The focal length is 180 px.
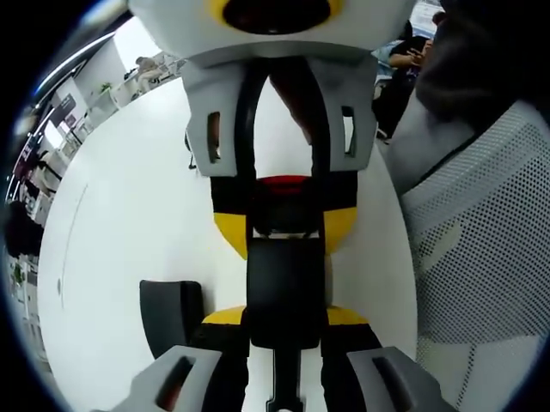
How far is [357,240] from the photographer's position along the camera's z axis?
0.150 m

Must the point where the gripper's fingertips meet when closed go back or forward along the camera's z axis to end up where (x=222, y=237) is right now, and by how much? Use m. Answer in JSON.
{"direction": "forward", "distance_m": 0.041}

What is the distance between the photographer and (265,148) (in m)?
0.199

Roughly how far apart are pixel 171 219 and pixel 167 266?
0.051 m

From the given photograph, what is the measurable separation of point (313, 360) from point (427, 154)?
26.9 cm

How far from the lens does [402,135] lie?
22.1cm

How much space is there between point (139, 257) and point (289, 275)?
16.6 centimetres

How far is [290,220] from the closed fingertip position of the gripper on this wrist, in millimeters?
62

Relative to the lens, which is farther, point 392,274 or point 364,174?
point 364,174

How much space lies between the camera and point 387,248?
0.145 m

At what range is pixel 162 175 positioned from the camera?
0.639 feet

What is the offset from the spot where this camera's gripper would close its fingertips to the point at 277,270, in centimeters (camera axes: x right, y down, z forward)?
(-0.8, -2.7, -0.4)

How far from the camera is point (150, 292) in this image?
0.375 ft

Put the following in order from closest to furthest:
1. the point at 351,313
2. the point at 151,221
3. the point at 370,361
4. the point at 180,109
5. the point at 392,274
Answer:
the point at 370,361, the point at 351,313, the point at 392,274, the point at 151,221, the point at 180,109

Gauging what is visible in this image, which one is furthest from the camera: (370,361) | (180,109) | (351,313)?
(180,109)

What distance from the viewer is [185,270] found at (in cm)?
14.5

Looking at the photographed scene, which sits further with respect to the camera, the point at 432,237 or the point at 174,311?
the point at 432,237

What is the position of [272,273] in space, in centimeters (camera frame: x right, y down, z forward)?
(-0.7, 3.4, 11.2)

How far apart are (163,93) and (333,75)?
553mm

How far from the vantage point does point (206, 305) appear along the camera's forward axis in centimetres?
13.3

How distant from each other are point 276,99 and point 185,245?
0.811ft

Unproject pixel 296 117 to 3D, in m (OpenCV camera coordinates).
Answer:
(0.008, -0.068, 0.106)

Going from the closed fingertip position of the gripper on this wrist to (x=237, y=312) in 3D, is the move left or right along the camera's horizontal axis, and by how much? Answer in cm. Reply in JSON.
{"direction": "left", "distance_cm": 3.2}

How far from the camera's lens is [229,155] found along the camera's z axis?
96 millimetres

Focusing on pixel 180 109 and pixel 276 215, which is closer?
pixel 276 215

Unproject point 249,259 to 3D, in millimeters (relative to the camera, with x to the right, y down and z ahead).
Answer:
(-24, 27, 123)

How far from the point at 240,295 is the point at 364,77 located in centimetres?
16.7
